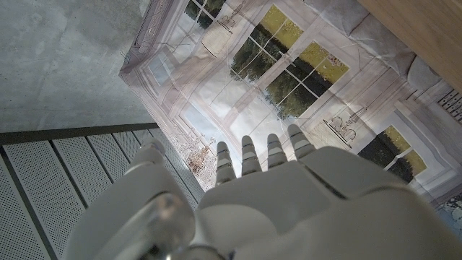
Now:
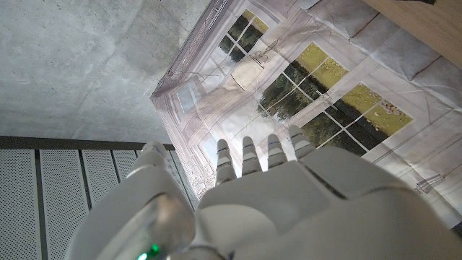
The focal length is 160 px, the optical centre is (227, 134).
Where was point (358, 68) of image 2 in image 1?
[311, 27]
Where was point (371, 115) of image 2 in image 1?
[321, 68]
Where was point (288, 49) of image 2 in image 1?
[252, 12]
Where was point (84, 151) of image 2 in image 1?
[55, 141]
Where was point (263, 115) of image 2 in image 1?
[236, 78]
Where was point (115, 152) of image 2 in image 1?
[90, 137]
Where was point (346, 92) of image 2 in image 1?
[303, 50]
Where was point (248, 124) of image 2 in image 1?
[223, 89]
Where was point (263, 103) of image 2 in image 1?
[235, 68]
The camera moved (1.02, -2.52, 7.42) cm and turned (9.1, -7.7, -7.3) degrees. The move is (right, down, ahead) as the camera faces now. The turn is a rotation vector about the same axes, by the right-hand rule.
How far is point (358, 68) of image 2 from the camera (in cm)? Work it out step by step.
In image 1: (311, 27)
Lens distortion: small, but non-square pixels can throw off triangulation
Depth ≈ 47.4 cm
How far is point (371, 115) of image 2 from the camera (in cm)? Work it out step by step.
In image 1: (321, 68)
Lens distortion: small, but non-square pixels can throw off triangulation
Depth ≈ 43.2 cm
